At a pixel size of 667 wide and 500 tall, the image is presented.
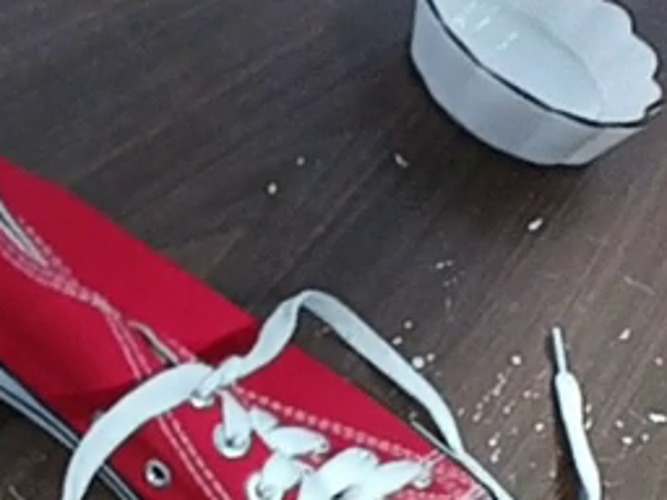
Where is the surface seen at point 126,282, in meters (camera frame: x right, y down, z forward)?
(-0.060, 0.010, 0.251)

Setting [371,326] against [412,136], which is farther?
[412,136]

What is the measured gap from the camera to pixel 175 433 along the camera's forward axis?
0.216 meters

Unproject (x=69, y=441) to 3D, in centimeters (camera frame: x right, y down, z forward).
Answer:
(-7.8, 5.9, 25.3)

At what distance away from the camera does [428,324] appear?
34.0 centimetres

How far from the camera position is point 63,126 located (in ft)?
1.096

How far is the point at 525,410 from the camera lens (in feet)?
1.083

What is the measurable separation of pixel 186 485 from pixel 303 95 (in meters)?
0.220

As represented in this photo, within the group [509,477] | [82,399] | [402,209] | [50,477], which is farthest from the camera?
[402,209]

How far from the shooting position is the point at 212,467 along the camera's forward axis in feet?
0.709

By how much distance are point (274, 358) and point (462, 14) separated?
26.0 cm

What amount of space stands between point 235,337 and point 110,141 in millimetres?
119

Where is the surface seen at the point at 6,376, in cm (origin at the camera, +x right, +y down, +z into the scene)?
(-9.3, 3.8, 24.0)

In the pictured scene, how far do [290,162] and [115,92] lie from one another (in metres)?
0.079

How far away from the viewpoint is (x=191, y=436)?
0.710 feet

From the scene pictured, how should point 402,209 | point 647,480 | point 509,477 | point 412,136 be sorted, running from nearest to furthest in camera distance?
point 509,477 < point 647,480 < point 402,209 < point 412,136

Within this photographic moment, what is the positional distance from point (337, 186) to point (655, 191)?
18.6 centimetres

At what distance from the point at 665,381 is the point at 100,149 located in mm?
258

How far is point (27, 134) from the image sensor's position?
0.324 metres

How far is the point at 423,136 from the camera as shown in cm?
40.4

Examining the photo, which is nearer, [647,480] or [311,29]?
[647,480]

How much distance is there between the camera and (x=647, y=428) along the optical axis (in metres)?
0.347

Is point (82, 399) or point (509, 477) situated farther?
point (509, 477)
